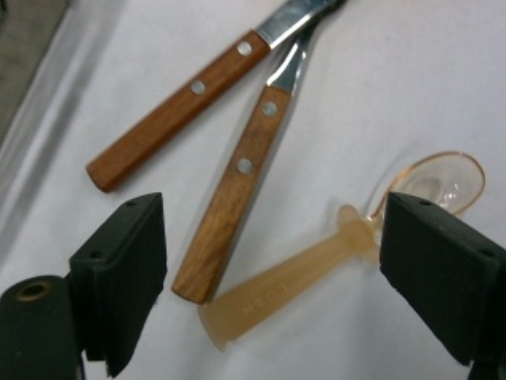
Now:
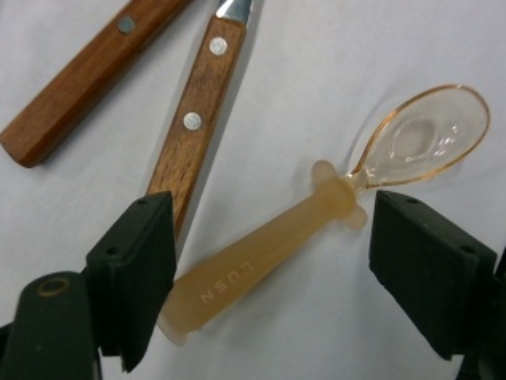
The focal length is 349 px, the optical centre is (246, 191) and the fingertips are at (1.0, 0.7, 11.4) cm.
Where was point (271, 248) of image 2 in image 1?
[301, 274]
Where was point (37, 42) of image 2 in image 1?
[123, 94]
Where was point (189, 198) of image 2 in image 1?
[236, 228]
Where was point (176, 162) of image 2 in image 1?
[229, 198]
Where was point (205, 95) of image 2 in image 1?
[256, 146]
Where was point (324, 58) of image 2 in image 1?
[351, 123]
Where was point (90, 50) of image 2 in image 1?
[168, 104]
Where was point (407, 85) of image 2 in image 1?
[418, 149]
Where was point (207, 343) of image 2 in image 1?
[242, 355]
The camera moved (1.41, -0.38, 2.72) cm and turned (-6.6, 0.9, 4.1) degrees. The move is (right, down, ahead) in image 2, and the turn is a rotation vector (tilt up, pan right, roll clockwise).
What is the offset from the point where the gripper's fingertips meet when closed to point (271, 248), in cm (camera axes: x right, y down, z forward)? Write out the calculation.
In image 1: (301, 274)
Lens distortion: small
Corrected for the turn = (301, 274) rotated by (6.6, -0.9, -4.1) degrees = (299, 229)
Disparity in x = 299 − 271 = 28 px
Pixels from centre = 299 − 246 = 53 px
Depth = (focal length × move right − pixels from centre × move ahead) / disparity = (349 × 1.41 − 53 × 2.72) / 28 = (492.09 − 144.16) / 28 = 347.93 / 28 = 12.4 cm
Right of the camera = (x − centre x) × depth / focal length = (271 − 246) × 12.4 / 349 = 0.9 cm
Down from the camera = (y − centre y) × depth / focal length = (248 − 191) × 12.4 / 349 = 2.0 cm
Offset = (right, down, depth) − fingertips = (0.9, 2.0, 12.4) − (1.0, 0.7, 11.4) = (-0.1, 1.3, 1.0) cm
Between the fingers? maybe
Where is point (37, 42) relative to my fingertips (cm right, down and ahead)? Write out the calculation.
In image 1: (123, 94)
Lens distortion: small
Corrected for the turn = (123, 94) rotated by (6.6, -0.9, -4.1) degrees = (103, 58)
Disparity in x = 103 − 37 = 66 px
Pixels from centre = 103 − 246 = -143 px
Depth = (focal length × move right − pixels from centre × move ahead) / disparity = (349 × 1.41 − (-143) × 2.72) / 66 = (492.09 − (-388.96)) / 66 = 881.05 / 66 = 13.3 cm
Right of the camera = (x − centre x) × depth / focal length = (37 − 246) × 13.3 / 349 = -8.0 cm
Down from the camera = (y − centre y) × depth / focal length = (42 − 191) × 13.3 / 349 = -5.7 cm
Offset = (right, down, depth) − fingertips = (-8.0, -5.7, 13.3) − (1.0, 0.7, 11.4) = (-9.0, -6.4, 1.9) cm
Between the fingers? no
